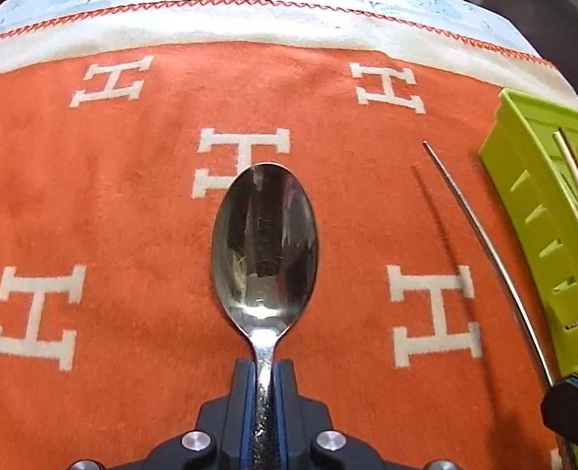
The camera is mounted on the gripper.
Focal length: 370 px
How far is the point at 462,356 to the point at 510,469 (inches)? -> 2.4 inches
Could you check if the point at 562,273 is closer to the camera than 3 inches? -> no
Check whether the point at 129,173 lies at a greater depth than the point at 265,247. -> yes
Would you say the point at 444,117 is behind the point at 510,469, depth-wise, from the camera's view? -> yes
